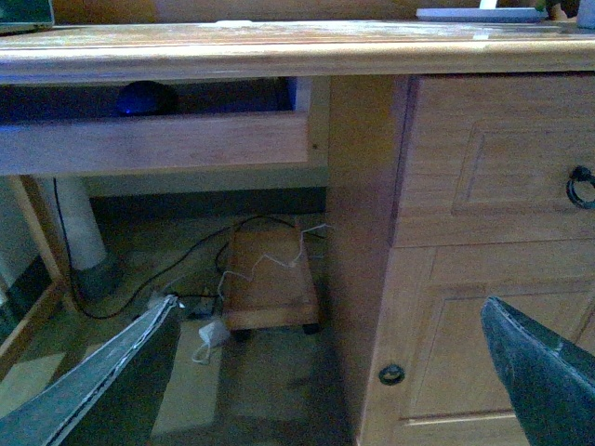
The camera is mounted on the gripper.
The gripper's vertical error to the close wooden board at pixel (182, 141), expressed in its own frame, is 0.032 m down.
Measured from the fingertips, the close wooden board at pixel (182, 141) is 0.283 m away.
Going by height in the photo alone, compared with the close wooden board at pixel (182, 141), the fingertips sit lower.
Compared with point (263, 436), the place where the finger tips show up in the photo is higher.
